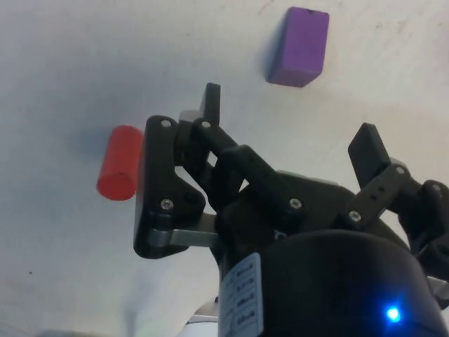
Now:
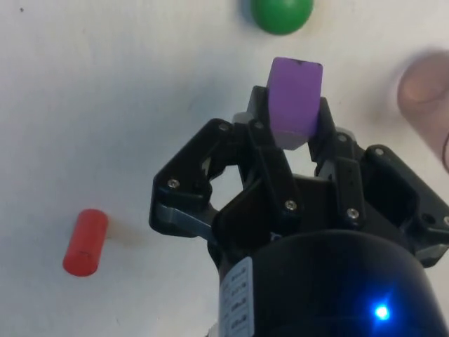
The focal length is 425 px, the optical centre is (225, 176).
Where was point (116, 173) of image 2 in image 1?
[160, 85]
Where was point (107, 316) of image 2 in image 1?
[128, 245]
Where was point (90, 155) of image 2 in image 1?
[132, 59]
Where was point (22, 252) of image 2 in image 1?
[41, 168]
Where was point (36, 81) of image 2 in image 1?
out of view
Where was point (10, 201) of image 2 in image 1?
[32, 107]
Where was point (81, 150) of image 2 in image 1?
[122, 52]
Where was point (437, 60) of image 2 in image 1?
out of view
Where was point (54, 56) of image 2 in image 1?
out of view
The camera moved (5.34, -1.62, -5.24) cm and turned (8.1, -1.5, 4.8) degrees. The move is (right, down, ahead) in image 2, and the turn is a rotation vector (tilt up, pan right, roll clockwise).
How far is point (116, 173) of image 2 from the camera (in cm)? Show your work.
Same point in image 1: (160, 85)
Lens distortion: small
With the camera's turn undone = (160, 85) rotated by (-8.1, 1.5, -4.8) degrees = (168, 152)
Disparity in x = 168 - 116 = 52 px
Pixels from centre = 168 - 225 = -57 px
Depth = (focal length · move right - pixels from centre · move ahead) / disparity = (425 · 5.34 - (-57) · (-5.24)) / 52 = (2269.5 - 298.68) / 52 = 1970.82 / 52 = 37.9 cm
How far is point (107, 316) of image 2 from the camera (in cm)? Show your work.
Same point in image 1: (128, 245)
Lens distortion: small
With the camera's turn undone = (128, 245) rotated by (-8.1, 1.5, -4.8) degrees = (145, 316)
Disparity in x = 145 - 107 = 38 px
Pixels from centre = 145 - 225 = -80 px
Depth = (focal length · move right - pixels from centre · move ahead) / disparity = (425 · 5.34 - (-80) · (-5.24)) / 38 = (2269.5 - 419.2) / 38 = 1850.3 / 38 = 48.7 cm
